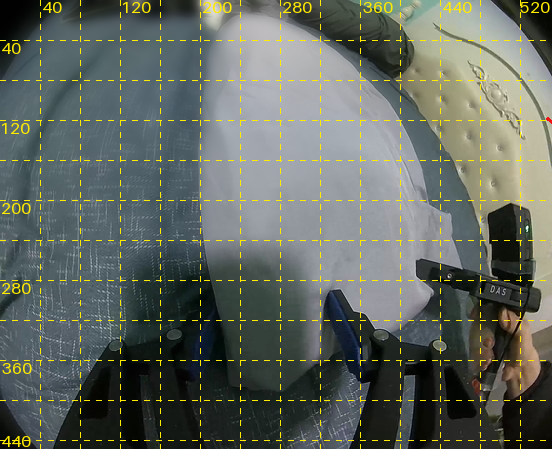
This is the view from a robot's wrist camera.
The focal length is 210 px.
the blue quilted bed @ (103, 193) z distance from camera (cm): 9.2
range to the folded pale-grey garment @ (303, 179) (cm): 13.4
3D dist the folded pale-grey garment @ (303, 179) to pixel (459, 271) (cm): 17.3
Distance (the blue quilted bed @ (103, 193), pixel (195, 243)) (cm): 6.5
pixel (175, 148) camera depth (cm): 12.1
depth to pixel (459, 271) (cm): 15.3
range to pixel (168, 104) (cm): 12.5
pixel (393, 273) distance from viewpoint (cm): 15.8
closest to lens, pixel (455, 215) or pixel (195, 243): pixel (195, 243)
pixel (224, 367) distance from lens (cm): 10.1
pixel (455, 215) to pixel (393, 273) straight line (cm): 41.5
